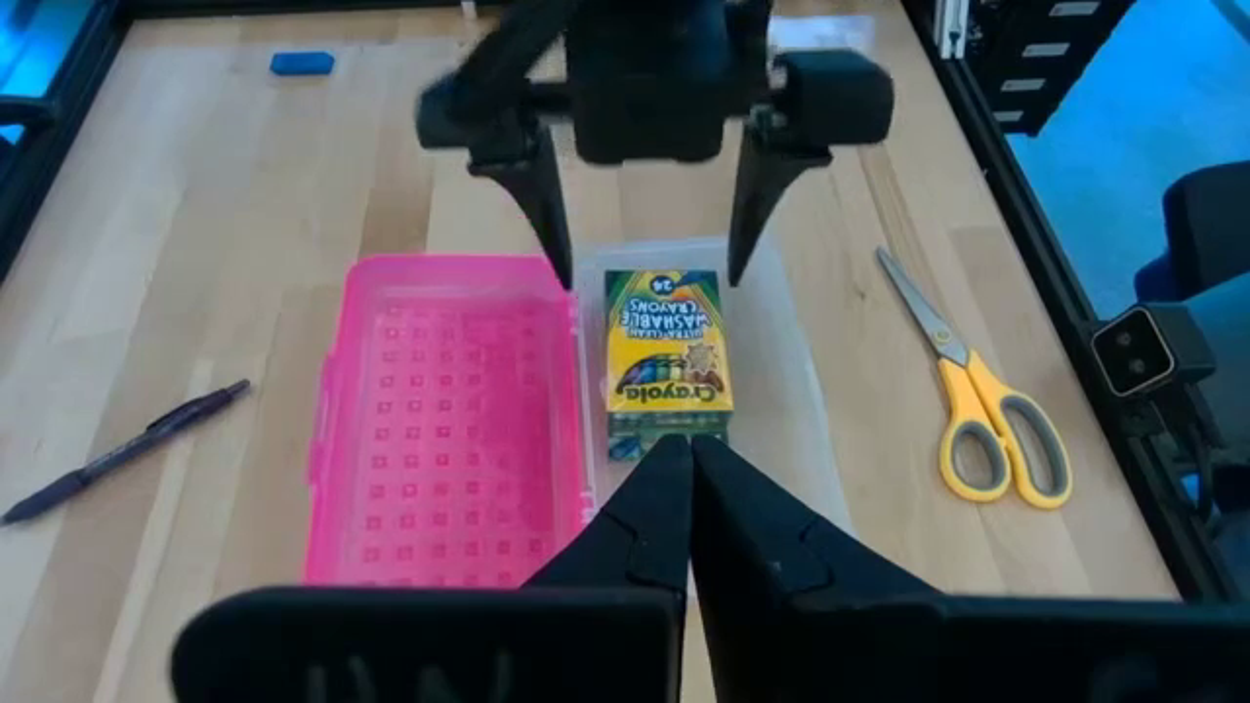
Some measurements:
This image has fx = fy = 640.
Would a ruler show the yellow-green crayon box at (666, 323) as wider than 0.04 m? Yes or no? yes
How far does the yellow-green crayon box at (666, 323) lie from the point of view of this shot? around 37.9 cm
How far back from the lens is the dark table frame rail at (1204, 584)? around 33.9 cm
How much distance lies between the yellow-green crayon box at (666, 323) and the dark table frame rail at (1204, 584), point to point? around 32.4 cm
